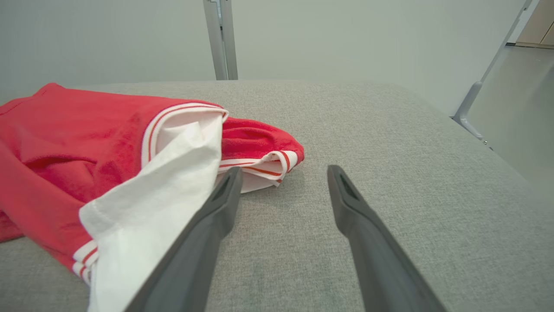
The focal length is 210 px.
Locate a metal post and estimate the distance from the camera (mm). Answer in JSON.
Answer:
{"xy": [217, 40], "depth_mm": 652}

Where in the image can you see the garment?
(65, 143)

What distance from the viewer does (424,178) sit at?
0.731ft

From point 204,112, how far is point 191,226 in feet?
0.286

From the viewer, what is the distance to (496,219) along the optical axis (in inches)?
7.43

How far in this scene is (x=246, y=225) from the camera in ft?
0.572

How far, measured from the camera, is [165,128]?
13.2 cm

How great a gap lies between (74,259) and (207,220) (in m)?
0.124

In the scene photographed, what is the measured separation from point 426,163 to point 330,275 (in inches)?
6.96

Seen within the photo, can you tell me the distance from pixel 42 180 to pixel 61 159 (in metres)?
0.028

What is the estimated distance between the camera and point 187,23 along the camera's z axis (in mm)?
614

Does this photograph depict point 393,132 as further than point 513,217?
Yes

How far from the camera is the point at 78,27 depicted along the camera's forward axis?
1.915 ft

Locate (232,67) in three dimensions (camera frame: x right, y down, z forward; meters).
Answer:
(-0.145, -0.294, 0.715)

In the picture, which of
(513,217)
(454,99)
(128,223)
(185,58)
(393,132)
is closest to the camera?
(128,223)

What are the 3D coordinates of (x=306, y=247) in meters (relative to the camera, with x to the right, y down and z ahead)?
(0.023, 0.071, 0.164)

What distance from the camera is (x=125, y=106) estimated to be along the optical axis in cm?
27.7

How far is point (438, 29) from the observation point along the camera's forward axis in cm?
69.4

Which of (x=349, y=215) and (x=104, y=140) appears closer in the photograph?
(x=349, y=215)
